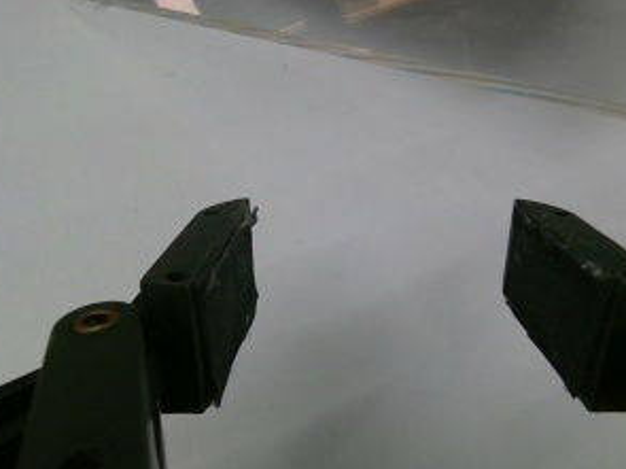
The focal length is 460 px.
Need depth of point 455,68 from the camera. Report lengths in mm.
228 millimetres
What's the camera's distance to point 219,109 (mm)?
220 millimetres
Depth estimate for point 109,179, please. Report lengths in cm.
19.7 centimetres
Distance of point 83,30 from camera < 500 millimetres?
yes
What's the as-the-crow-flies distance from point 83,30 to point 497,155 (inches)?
9.1 inches
